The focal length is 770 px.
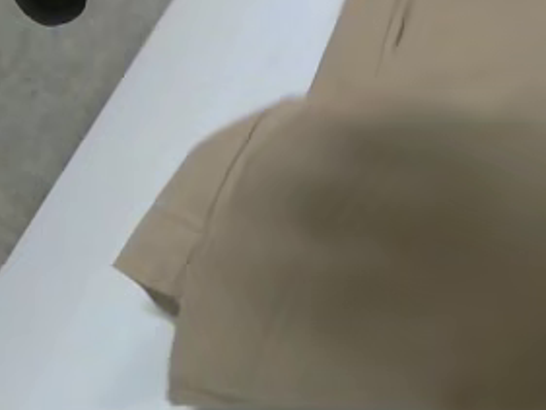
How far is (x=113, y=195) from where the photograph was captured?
530 mm

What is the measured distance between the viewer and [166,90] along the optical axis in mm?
578

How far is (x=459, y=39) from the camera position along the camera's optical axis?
0.330 meters

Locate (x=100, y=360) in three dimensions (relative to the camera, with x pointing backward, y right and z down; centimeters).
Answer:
(-41.4, -8.9, 8.0)

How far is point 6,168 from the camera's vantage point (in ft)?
2.051

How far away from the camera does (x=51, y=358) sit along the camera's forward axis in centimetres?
45.7

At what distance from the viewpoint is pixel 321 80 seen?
15.55 inches

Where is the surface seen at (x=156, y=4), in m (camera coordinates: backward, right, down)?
(-0.708, -0.110, -0.189)

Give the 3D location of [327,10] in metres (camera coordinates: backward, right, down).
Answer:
(-0.444, 0.032, -0.116)

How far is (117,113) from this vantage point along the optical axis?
630 millimetres

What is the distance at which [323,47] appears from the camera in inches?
16.60

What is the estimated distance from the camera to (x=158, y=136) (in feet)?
1.741
